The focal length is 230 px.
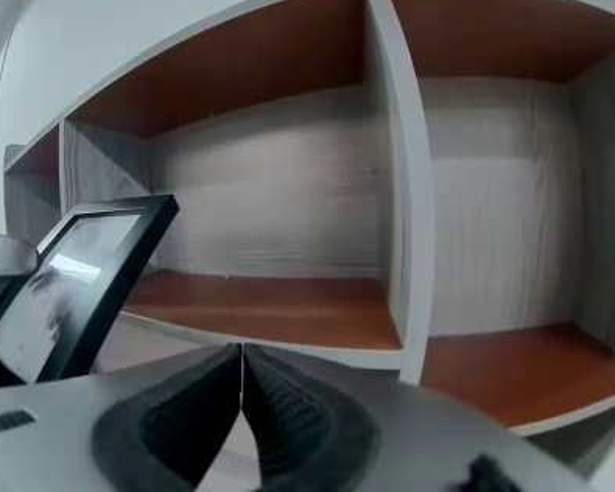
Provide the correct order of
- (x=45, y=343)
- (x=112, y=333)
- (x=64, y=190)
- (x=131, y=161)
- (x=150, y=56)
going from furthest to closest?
(x=112, y=333)
(x=131, y=161)
(x=64, y=190)
(x=150, y=56)
(x=45, y=343)

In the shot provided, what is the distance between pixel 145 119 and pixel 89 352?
263 millimetres

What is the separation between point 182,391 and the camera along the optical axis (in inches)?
2.43

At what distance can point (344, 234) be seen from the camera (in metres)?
0.251

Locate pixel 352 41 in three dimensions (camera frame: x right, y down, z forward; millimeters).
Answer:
(44, -154, 149)

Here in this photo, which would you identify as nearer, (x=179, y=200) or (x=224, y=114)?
(x=224, y=114)

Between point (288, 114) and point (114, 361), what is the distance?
0.573 meters

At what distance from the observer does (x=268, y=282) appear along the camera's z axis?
0.253 meters

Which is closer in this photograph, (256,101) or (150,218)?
(150,218)

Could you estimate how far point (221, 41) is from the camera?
0.410ft

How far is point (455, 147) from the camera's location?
217 millimetres

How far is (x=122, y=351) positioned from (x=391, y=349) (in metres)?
0.489

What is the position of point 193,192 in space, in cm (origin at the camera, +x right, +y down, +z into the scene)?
(-14.5, -7.0, 27.3)

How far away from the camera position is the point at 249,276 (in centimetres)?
27.8

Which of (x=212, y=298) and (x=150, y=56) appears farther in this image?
(x=212, y=298)

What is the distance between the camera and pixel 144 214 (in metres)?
0.129

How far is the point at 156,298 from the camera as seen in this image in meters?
0.198

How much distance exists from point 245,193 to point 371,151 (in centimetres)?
14.5

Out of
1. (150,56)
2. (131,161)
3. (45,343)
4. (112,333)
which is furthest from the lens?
(112,333)

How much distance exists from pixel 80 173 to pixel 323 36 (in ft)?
0.906

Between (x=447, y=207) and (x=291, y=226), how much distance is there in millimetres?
161

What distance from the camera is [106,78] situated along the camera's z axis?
12.6 cm

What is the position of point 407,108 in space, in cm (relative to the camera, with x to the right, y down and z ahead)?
(5.0, -6.4, 10.3)
